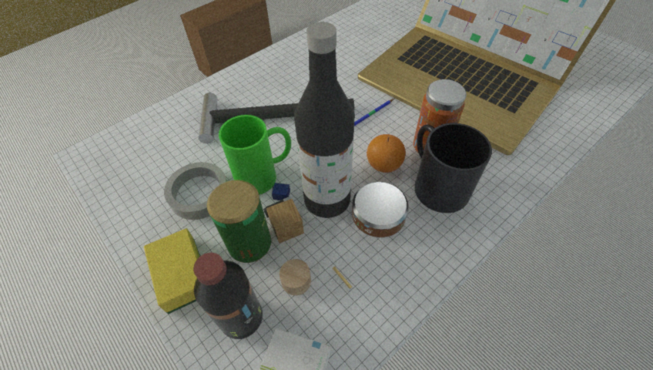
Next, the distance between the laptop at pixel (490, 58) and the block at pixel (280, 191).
21.4 in.
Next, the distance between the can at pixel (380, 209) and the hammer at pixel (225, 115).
13.6 in.
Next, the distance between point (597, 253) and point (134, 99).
80.8 in.
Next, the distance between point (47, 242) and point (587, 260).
75.7 in.
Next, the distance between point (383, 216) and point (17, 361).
50.6 in.
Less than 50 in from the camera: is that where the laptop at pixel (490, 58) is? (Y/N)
Y.
